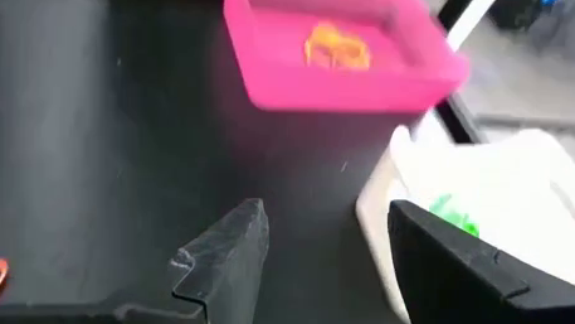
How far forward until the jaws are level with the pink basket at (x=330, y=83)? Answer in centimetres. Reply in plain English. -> I'd say 30.2 centimeters.
